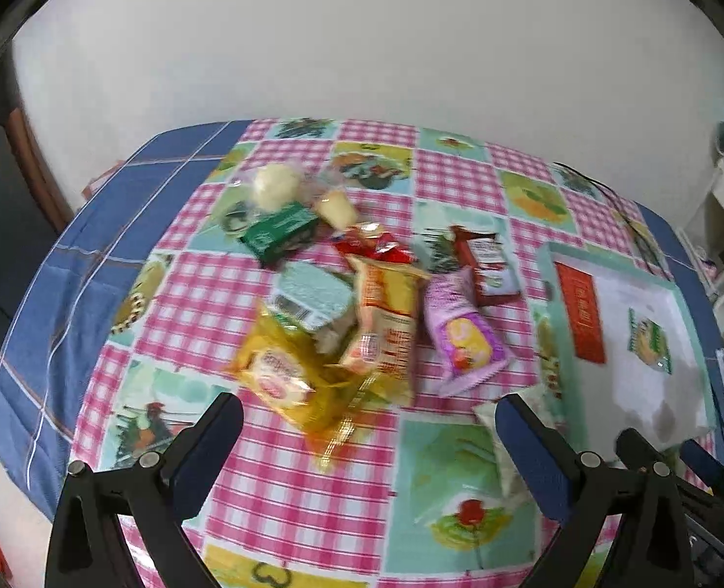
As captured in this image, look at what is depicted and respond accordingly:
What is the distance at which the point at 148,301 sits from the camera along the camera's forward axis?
253 millimetres

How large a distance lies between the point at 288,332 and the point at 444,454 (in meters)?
0.143

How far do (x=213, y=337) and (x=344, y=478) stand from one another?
0.516 ft

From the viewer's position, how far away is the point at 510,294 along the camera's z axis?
0.251 meters

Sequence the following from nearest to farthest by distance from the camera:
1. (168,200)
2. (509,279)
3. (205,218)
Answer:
(509,279) < (205,218) < (168,200)

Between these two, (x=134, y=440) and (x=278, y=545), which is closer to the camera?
(x=278, y=545)

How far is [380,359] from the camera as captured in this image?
192 mm

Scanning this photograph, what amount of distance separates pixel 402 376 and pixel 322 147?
0.360 metres

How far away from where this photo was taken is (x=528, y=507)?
158 millimetres

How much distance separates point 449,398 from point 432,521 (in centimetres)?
9.6

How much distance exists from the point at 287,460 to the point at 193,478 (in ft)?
0.448

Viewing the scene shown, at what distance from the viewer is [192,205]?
340mm

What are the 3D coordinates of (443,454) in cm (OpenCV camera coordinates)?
(5.9, 11.5, 18.8)

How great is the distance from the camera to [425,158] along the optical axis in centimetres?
40.0

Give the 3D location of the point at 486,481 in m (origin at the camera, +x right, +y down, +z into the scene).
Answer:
(0.091, 0.136, 0.174)

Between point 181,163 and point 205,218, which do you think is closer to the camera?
point 205,218

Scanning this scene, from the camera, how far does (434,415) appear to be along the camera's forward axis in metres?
0.206

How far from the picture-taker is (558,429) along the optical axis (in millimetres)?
196

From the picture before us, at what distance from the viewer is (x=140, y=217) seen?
33.1cm

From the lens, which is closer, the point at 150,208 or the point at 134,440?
the point at 134,440

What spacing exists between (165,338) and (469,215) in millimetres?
355

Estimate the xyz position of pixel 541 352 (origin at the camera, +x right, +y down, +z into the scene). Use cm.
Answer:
(16.6, 5.2, 24.0)

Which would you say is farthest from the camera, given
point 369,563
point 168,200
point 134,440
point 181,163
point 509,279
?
point 181,163
